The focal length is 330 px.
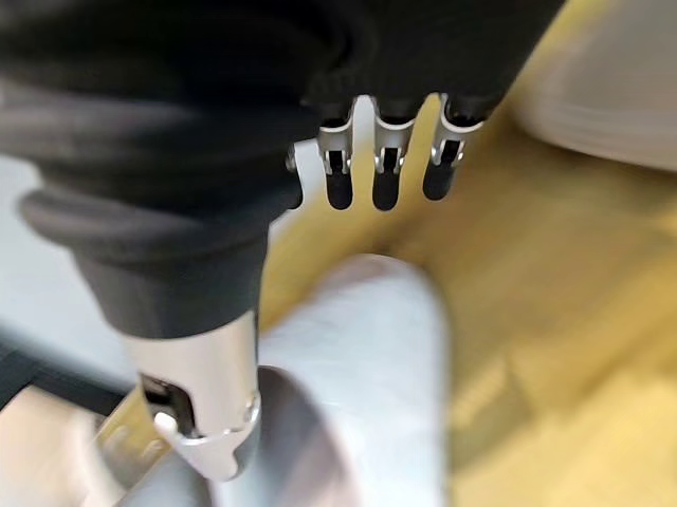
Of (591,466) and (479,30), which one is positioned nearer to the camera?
(479,30)

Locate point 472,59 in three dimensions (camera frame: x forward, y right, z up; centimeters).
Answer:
(6.0, 2.7, 3.8)

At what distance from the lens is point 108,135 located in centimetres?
3.9

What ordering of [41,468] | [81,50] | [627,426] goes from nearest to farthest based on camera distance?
[81,50] < [627,426] < [41,468]

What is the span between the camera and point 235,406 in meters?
0.07

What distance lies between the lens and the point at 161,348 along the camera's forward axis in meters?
0.06

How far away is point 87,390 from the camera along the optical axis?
0.21 m

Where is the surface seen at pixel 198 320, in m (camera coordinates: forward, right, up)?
(0.056, -0.021, -0.009)

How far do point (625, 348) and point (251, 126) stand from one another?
14.4 centimetres

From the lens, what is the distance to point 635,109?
0.16 metres

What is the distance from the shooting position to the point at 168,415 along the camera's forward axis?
0.220 feet

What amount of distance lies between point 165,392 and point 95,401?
19.8 centimetres

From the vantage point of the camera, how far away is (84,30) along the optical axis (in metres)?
0.03

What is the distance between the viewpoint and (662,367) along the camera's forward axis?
106 millimetres

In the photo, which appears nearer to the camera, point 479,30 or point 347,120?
point 479,30

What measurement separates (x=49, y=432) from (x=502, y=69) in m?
0.26

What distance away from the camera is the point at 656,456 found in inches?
3.83

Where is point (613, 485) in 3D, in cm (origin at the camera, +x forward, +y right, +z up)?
(10.0, 9.0, -6.7)

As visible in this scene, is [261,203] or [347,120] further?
[347,120]

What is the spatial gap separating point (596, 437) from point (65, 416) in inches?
10.32

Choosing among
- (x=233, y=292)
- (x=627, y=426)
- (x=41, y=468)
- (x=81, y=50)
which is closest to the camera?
(x=81, y=50)

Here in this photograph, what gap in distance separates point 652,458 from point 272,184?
138 millimetres
